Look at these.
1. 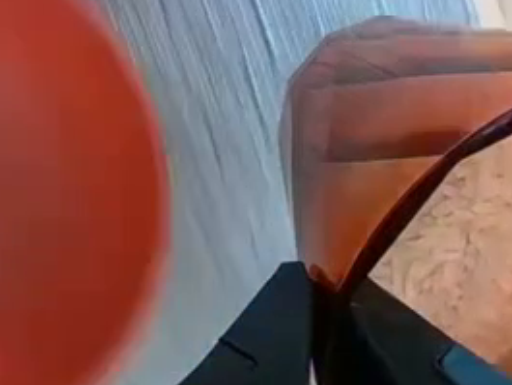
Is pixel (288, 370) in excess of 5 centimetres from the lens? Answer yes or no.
Yes
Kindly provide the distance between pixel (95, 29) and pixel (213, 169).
Looks like 9.2 centimetres.
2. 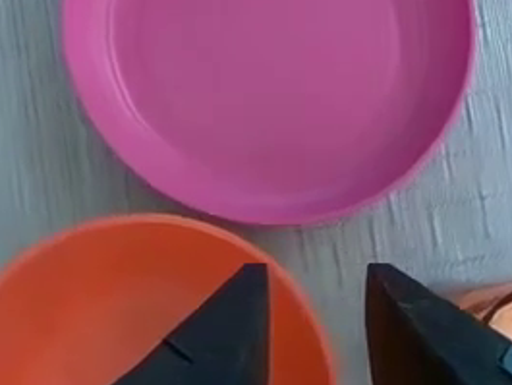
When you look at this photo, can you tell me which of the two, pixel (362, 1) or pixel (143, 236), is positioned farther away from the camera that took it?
Pixel (362, 1) is farther.
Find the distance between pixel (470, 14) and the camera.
Approximately 30.5 centimetres.
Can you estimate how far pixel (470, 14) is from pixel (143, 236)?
Roughly 19.0 centimetres.
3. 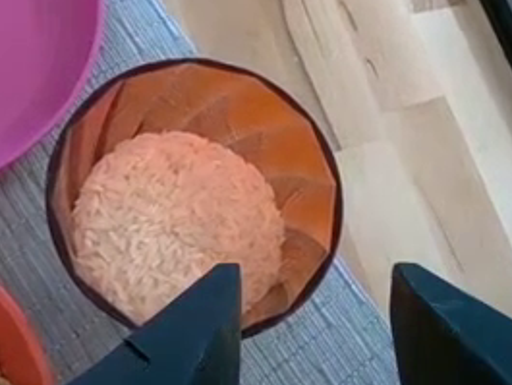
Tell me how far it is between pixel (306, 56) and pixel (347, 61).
Around 2.4 centimetres.
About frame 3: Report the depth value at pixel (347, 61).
Somewhere near 35.5 centimetres.
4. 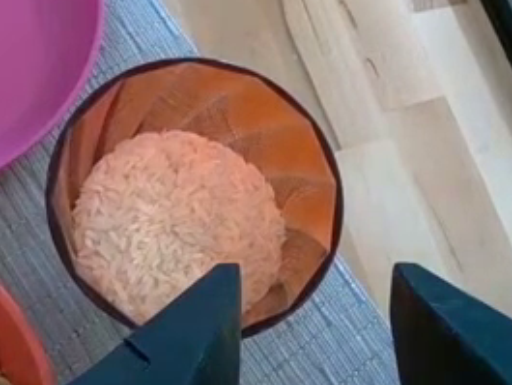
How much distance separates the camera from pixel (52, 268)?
It's about 28.4 centimetres away.
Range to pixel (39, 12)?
That's 31.4 centimetres.
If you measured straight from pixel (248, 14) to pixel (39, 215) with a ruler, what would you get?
Roughly 15.7 centimetres in a straight line.
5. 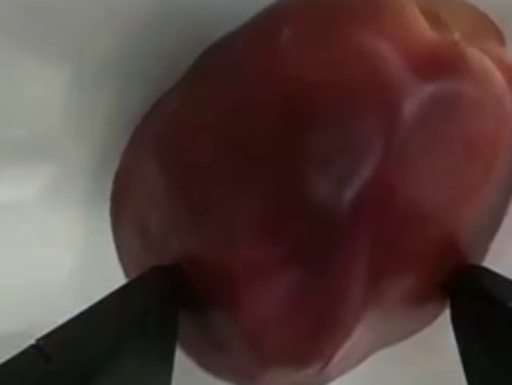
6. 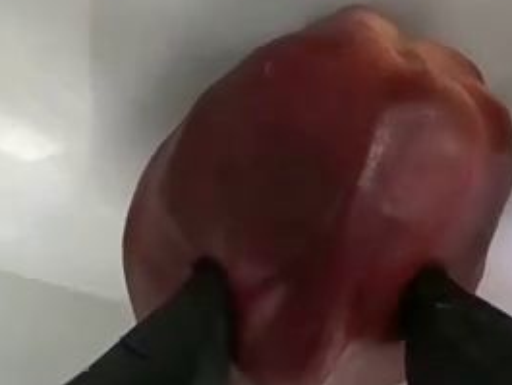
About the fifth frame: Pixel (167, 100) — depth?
It's about 11.3 centimetres away.
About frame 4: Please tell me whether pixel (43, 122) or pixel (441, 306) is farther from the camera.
Pixel (43, 122), by depth.
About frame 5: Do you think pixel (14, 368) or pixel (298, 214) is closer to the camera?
Pixel (14, 368) is the nearer one.
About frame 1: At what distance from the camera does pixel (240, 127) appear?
I'd estimate 25.0 centimetres.
